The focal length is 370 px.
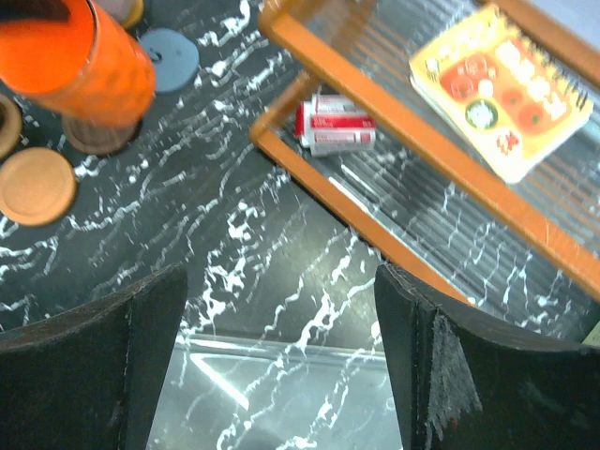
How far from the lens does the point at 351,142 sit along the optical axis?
39.0 centimetres

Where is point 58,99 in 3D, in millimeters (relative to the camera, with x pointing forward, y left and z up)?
(265, 176, 93)

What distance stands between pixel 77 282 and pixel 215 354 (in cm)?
17.1

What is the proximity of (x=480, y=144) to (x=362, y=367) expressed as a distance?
245 millimetres

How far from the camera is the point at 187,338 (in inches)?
15.18

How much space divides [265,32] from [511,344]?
10.67 inches

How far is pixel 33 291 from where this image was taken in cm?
39.7

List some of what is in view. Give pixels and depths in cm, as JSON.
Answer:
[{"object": "dark brown coaster", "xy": [98, 136], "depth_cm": 41.9}]

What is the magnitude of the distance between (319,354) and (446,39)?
302mm

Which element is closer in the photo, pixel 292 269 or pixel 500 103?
pixel 500 103

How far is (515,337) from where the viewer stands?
73 millimetres

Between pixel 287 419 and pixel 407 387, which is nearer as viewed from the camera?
pixel 407 387

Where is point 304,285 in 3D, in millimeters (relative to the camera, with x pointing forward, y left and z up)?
(394, -4, -61)

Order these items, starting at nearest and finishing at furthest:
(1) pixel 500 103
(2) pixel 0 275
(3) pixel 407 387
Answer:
(3) pixel 407 387 < (1) pixel 500 103 < (2) pixel 0 275

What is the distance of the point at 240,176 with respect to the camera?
0.415 metres

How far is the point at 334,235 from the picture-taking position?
0.402m

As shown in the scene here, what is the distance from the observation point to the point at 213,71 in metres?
0.438

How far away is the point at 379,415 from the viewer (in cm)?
37.0
